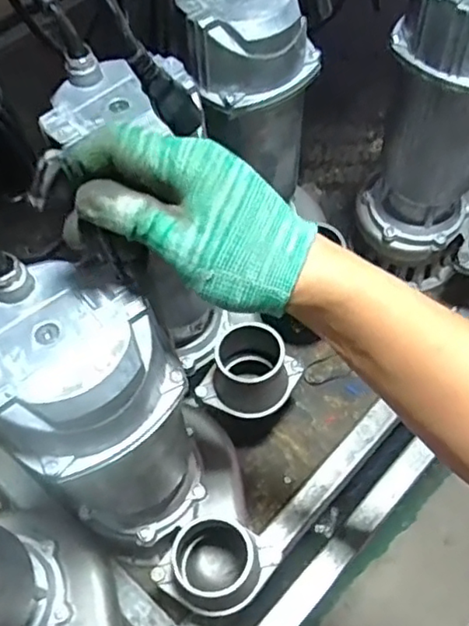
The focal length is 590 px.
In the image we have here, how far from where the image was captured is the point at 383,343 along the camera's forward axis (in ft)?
1.100

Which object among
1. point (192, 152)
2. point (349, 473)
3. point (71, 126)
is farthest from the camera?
point (349, 473)

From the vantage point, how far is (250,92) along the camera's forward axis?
0.591m

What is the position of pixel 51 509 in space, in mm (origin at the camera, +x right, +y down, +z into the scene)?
(-197, 213, 627)

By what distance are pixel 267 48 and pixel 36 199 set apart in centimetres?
32.4

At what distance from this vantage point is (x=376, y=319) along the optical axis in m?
0.329

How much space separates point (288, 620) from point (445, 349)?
0.440 m

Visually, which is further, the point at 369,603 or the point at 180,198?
the point at 369,603

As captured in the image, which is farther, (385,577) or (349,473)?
(385,577)

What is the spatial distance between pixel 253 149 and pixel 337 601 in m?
1.114

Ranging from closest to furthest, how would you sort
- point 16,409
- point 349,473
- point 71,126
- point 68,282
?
point 16,409, point 68,282, point 71,126, point 349,473

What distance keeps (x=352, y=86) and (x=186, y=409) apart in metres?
0.738

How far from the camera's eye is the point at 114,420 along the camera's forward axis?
0.374m

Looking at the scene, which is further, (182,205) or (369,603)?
(369,603)

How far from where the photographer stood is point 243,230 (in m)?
0.312

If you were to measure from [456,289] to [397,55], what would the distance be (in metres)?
0.365

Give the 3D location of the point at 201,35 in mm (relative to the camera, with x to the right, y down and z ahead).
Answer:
(-27, -235, 552)

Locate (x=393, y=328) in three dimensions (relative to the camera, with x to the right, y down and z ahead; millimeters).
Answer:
(90, 9, 329)

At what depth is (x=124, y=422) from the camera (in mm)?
382

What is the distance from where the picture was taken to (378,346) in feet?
1.106

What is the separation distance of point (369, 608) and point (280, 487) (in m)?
0.849

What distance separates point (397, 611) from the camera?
1320 mm

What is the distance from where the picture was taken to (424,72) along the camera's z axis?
60.4 centimetres
